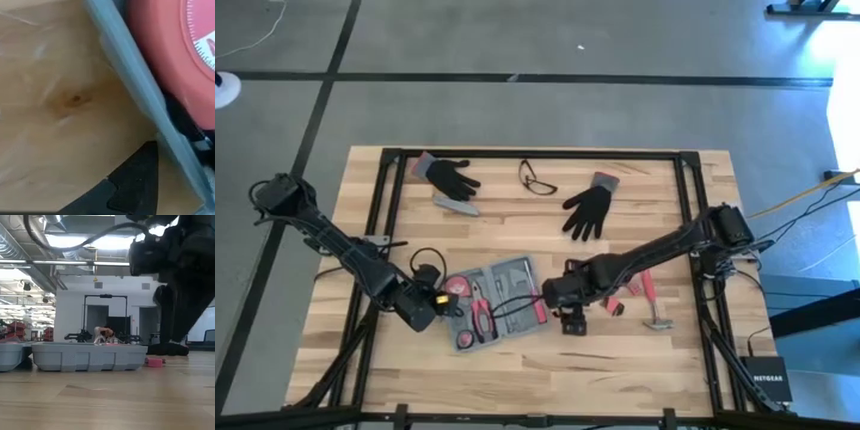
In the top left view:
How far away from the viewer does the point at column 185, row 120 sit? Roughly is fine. 88 mm
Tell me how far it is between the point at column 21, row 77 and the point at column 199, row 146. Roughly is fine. 62 mm
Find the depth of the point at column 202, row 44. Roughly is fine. 82 mm
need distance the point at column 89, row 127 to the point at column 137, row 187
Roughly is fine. 41 mm
